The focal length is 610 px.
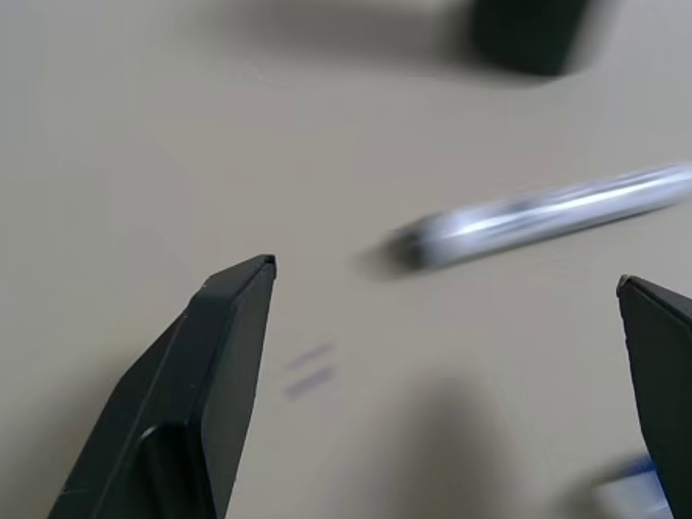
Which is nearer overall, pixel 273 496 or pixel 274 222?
pixel 273 496

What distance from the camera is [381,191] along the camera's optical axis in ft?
0.743

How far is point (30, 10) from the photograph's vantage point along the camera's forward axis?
0.331 metres

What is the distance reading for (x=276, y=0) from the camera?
327 millimetres

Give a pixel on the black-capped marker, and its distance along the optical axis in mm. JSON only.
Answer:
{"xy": [556, 211], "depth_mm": 207}

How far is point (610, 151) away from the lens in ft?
0.765

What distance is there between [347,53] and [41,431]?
205 millimetres

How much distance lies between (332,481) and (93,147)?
17.1 cm

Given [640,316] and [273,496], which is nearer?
[640,316]

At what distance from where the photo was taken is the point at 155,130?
10.18 inches

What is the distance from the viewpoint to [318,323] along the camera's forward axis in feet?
0.622

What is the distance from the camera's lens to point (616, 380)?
169mm

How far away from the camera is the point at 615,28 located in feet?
0.958

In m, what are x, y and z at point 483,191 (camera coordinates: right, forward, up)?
(0.051, 0.223, 0.025)

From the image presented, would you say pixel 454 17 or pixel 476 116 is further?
pixel 454 17

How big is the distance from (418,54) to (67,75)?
16.4 centimetres

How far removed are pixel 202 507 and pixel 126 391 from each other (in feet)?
0.066

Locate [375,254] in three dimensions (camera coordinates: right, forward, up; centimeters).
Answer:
(1.0, 20.6, 0.2)
